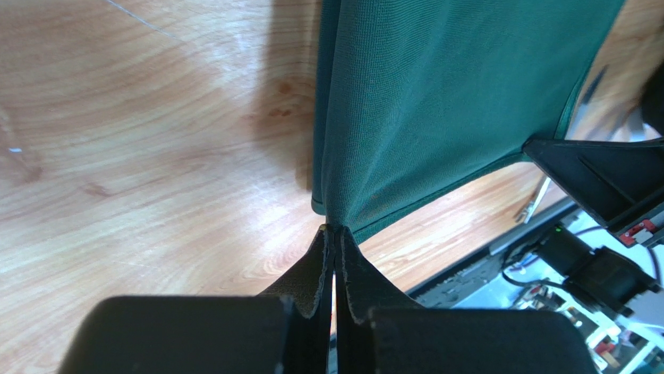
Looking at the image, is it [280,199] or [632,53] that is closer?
[280,199]

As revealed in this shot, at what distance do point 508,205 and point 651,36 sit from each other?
194 mm

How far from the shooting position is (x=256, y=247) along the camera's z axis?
0.19 metres

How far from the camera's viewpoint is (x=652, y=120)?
0.37 metres

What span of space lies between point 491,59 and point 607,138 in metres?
0.35

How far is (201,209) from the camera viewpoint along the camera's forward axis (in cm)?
15.5

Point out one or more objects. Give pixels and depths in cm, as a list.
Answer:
- cloth (439, 83): 18.4 cm

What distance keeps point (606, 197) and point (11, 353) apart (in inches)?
13.93

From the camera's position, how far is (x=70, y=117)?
105 millimetres

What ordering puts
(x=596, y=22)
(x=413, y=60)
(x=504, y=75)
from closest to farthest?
(x=413, y=60), (x=504, y=75), (x=596, y=22)

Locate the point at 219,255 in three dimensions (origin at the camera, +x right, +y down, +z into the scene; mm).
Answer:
(-59, 36, 181)

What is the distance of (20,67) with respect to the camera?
0.301 feet

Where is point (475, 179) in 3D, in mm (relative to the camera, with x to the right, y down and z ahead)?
(124, -6, 295)

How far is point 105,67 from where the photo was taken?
10.2 centimetres

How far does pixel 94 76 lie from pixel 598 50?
32.7 cm

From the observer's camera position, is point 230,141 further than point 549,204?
No

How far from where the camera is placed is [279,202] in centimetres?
17.9

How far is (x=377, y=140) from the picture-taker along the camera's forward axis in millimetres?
162
